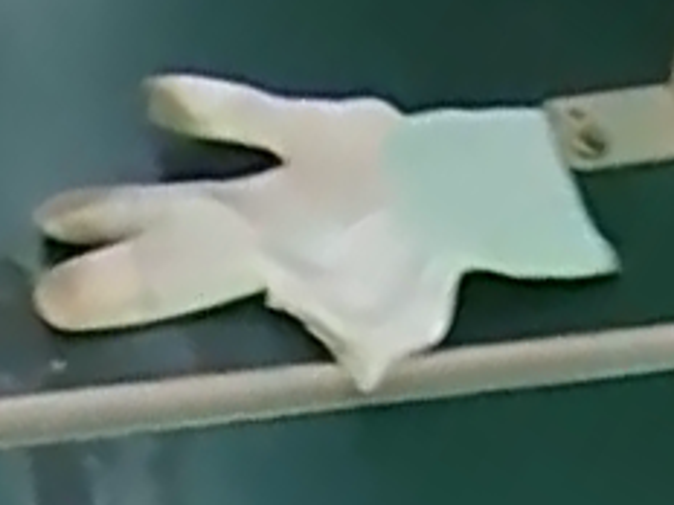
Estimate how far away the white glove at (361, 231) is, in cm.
52.1
